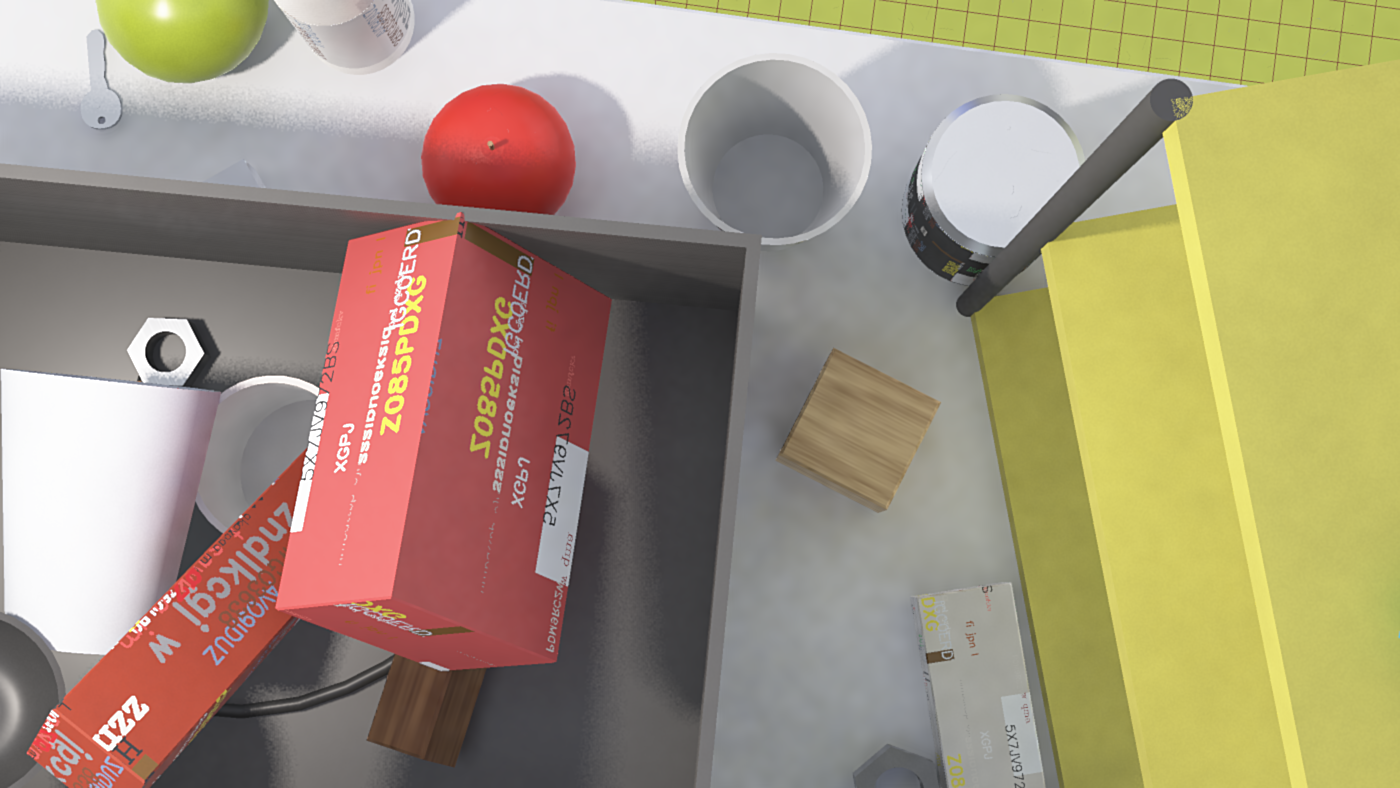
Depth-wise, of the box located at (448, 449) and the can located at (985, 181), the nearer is the box.
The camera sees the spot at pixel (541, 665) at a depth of 1.089 m.
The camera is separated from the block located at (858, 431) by 1.044 m.
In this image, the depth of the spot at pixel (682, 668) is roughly 1.089 m.
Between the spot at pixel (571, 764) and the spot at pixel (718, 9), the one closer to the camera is the spot at pixel (571, 764).
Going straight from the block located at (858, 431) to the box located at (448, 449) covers 0.248 m.
